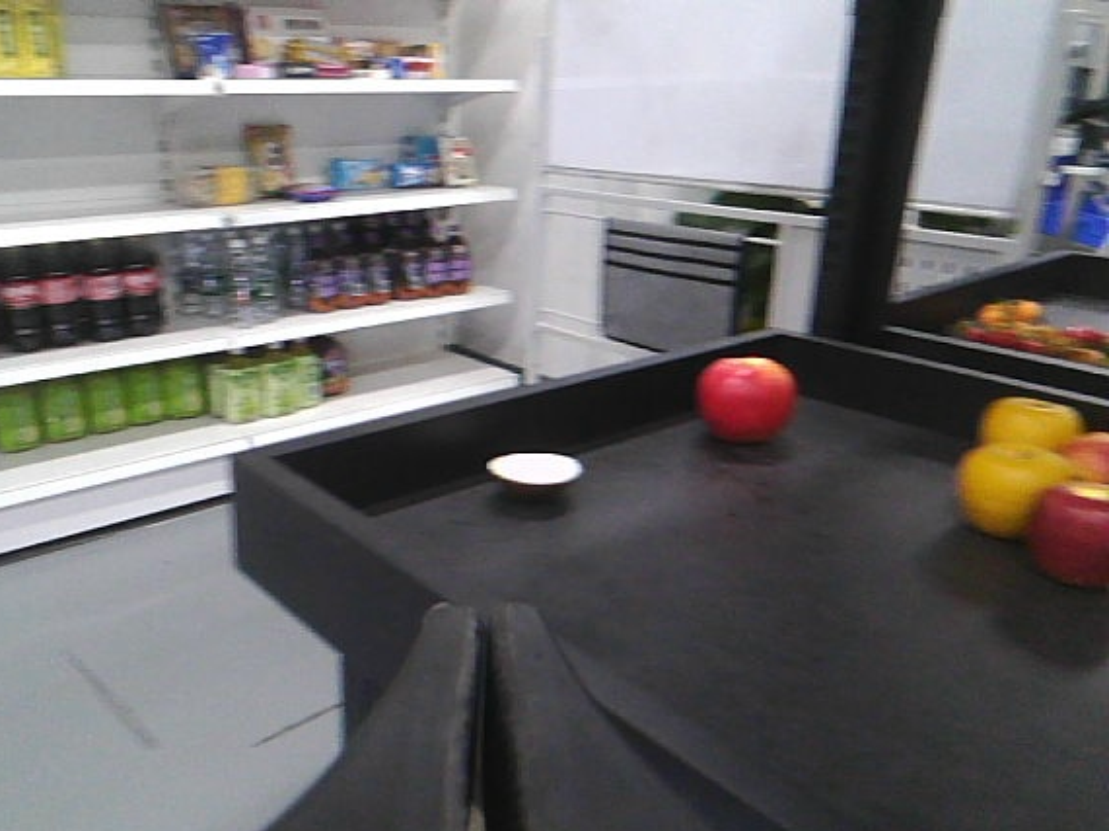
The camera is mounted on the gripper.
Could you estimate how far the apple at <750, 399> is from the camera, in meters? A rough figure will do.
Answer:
It's 0.99 meters away.
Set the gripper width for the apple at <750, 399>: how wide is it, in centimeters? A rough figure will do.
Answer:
I'd put it at 10 centimeters.
